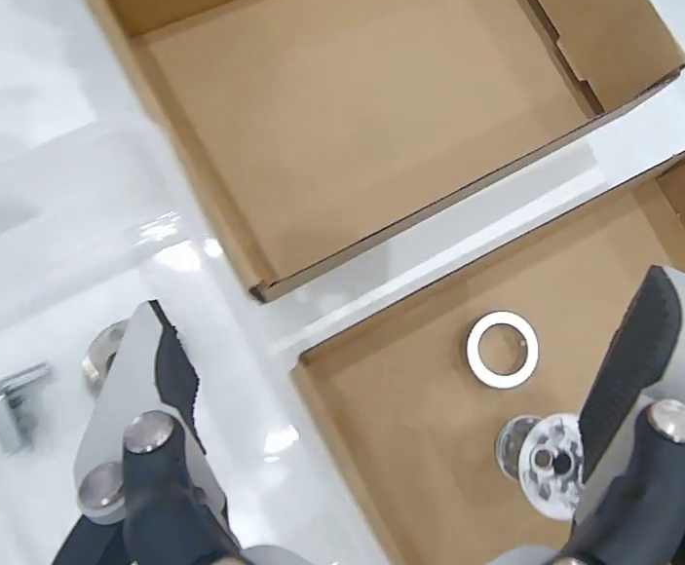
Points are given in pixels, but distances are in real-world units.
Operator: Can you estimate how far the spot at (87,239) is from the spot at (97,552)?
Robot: 26.6 centimeters
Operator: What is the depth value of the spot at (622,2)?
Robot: 27.3 centimeters
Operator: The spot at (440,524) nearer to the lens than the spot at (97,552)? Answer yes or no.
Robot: No
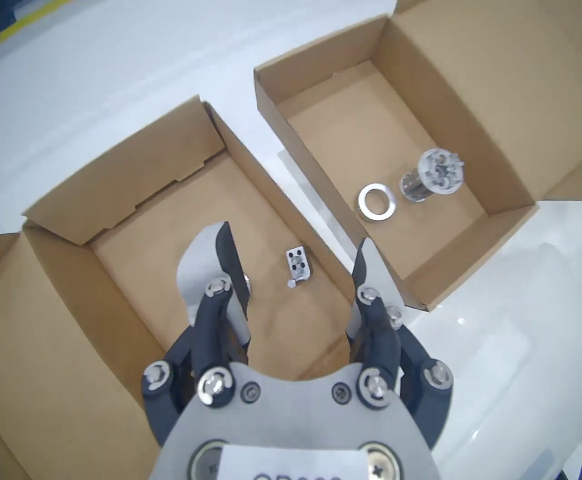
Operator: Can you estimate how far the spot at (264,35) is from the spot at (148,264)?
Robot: 40.4 centimeters
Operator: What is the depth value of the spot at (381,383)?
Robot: 5.9 centimeters
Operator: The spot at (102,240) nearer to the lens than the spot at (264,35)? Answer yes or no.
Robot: Yes
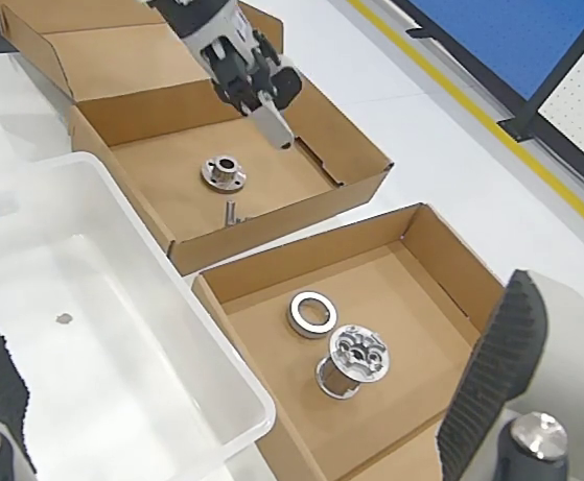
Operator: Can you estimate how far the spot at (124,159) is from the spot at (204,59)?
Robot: 20.1 centimeters
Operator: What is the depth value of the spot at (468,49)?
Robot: 196.5 centimeters
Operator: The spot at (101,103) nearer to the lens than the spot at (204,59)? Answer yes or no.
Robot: No
